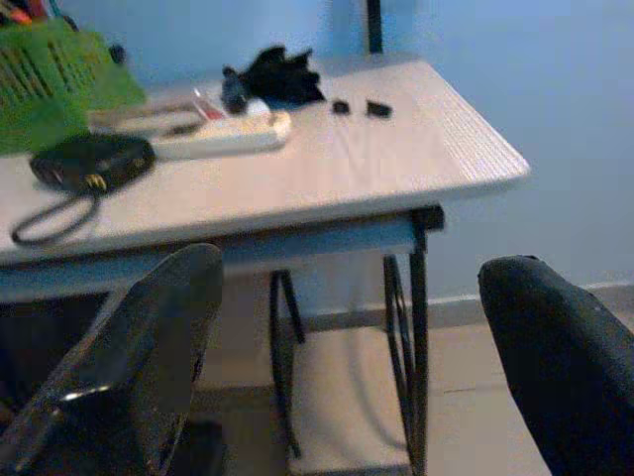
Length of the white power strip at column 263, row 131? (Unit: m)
The length of the white power strip at column 263, row 131 is about 0.128 m.
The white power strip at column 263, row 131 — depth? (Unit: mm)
The camera is separated from the white power strip at column 263, row 131 by 364 mm.
